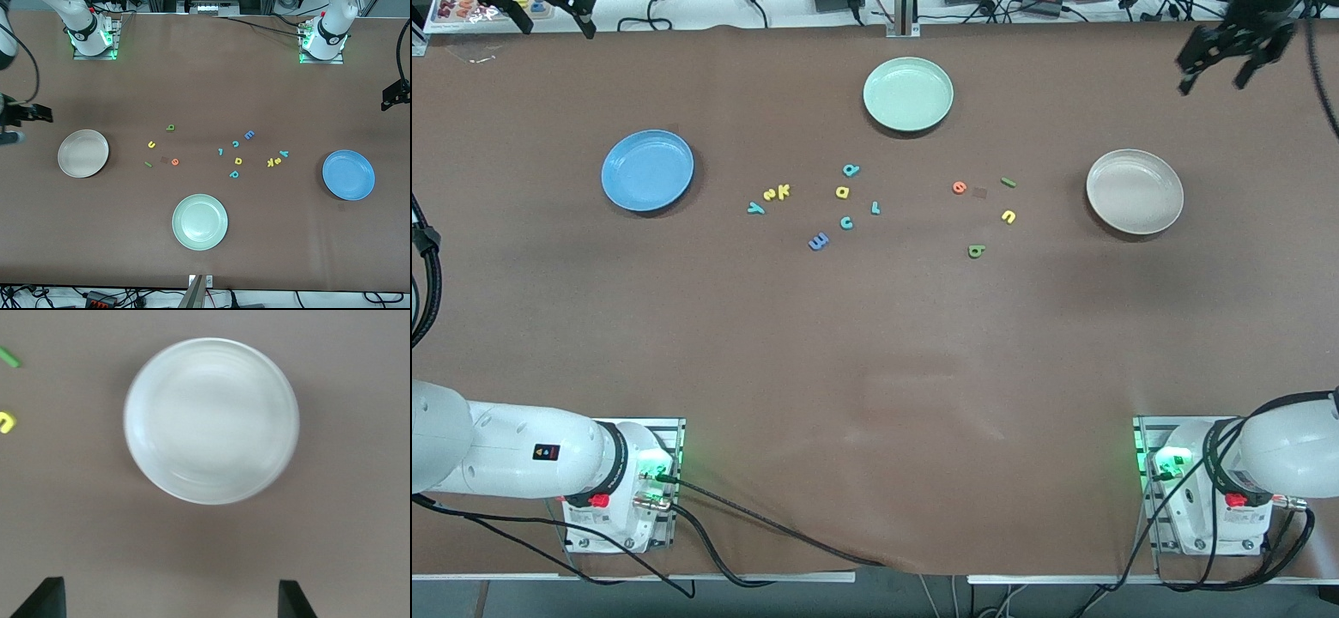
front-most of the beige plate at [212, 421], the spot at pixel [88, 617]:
The beige plate at [212, 421]
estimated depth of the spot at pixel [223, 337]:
0.403 m
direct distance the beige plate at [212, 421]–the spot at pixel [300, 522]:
0.182 m
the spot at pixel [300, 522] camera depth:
0.481 m
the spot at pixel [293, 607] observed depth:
0.126 m
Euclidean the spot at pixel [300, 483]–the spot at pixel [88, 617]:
0.382 m
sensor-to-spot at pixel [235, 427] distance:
0.435 m
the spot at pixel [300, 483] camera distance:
0.461 m
